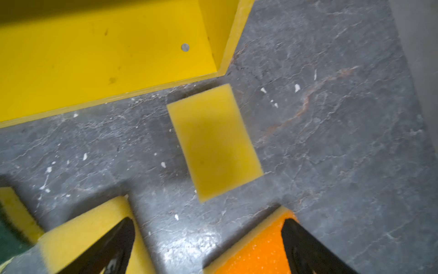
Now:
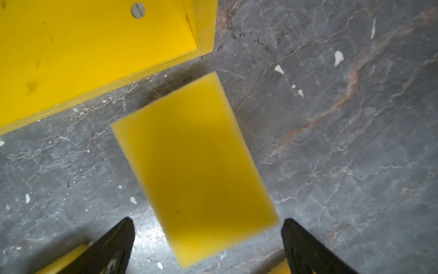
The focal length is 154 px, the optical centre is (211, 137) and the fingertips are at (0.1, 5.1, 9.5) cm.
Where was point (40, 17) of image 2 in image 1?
[126, 42]
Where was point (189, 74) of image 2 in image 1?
[209, 86]
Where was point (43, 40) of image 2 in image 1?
[125, 55]
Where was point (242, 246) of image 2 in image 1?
[237, 205]
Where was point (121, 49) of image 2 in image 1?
[172, 66]
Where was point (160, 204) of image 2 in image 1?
[192, 155]
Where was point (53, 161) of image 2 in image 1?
[110, 131]
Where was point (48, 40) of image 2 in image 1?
[128, 55]
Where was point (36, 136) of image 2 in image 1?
[102, 113]
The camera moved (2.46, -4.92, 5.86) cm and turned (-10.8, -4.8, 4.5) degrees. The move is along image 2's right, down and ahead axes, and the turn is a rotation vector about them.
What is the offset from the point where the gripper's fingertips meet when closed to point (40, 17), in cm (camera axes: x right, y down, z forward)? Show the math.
In image 1: (126, 42)
Lens distortion: small
Corrected for the turn = (126, 42) rotated by (10.8, 4.8, -4.5) degrees = (123, 10)
Shift in x = 123 - 40 = 83 px
Pixels from centre = 123 - 211 = -88 px
Depth = (focal length · move right - pixels from centre · move ahead) / shift = (154 · 2.46 - (-88) · 5.86) / 83 = (378.84 - (-515.68)) / 83 = 894.52 / 83 = 10.8 cm
Right of the camera ≈ -12.1 cm
Down from the camera ≈ -7.9 cm
From the fingertips = (right, down, depth) - fingertips = (-12.1, -7.9, 10.8) - (0.1, 5.1, 9.5) = (-12.2, -13.0, 1.3) cm
Is that point where the fingertips would close? no
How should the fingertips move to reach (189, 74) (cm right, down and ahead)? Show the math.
In image 1: (209, 86)
Lens distortion: small
Corrected for the turn = (209, 86) rotated by (10.8, 4.8, -4.5) degrees = (217, 51)
Shift in x = 217 - 189 = 28 px
Pixels from centre = 217 - 211 = 6 px
Depth = (focal length · move right - pixels from centre · move ahead) / shift = (154 · 2.46 - 6 · 5.86) / 28 = (378.84 - 35.16) / 28 = 343.68 / 28 = 12.3 cm
Right of the camera ≈ -1.7 cm
Down from the camera ≈ -4.7 cm
From the fingertips = (right, down, depth) - fingertips = (-1.7, -4.7, 12.3) - (0.1, 5.1, 9.5) = (-1.8, -9.8, 2.8) cm
Is that point where the fingertips would close? no
